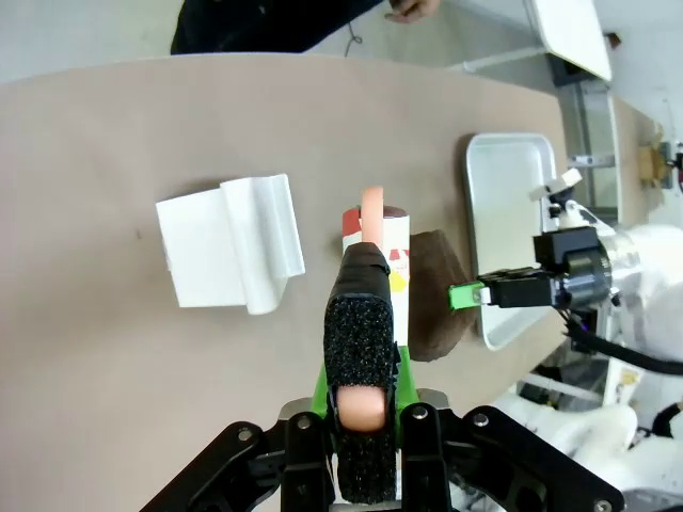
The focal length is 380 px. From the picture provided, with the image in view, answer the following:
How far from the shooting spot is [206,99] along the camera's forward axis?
13.34 inches

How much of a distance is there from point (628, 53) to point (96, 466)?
4516 millimetres

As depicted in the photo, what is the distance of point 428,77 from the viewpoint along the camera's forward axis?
513 mm

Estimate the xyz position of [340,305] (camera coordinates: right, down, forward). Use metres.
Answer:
(-0.002, 0.008, 0.106)

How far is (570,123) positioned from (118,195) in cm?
398.9

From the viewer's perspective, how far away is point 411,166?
1.670ft

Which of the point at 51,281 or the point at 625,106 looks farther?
the point at 625,106

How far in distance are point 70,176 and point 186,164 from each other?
11.3 centimetres

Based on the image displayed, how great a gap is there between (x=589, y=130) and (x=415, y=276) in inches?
161.42

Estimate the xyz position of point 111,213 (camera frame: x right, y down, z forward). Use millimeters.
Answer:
(-215, -56, 302)

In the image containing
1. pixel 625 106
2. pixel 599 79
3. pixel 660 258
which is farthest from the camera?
pixel 599 79

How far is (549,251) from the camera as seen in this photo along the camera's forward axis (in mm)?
350

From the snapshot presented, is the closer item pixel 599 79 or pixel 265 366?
pixel 265 366

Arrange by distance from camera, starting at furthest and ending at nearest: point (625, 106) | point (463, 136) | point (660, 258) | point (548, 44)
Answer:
1. point (625, 106)
2. point (548, 44)
3. point (463, 136)
4. point (660, 258)

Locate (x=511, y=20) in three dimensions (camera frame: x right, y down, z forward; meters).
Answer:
(1.252, -1.969, 2.343)

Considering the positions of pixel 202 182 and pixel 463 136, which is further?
pixel 463 136

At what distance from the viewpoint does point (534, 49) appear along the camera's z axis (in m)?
1.094

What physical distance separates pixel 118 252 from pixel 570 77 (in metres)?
3.926

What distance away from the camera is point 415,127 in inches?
19.90

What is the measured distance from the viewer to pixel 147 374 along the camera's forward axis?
336 millimetres

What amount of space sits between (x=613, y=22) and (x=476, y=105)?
3712mm

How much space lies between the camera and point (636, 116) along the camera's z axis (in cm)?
177.0

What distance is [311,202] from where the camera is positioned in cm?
42.5
